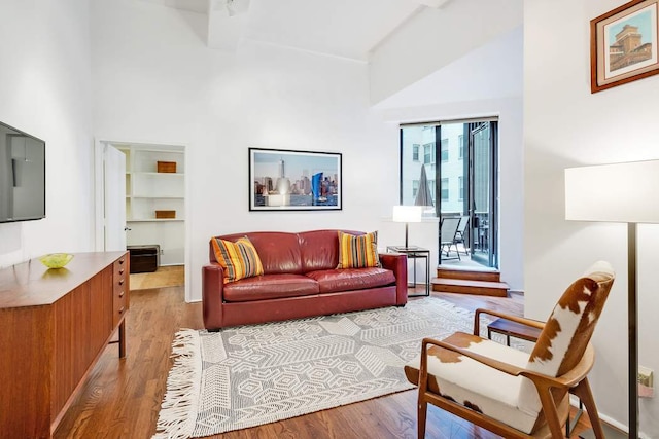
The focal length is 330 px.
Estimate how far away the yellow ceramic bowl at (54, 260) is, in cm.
197.0
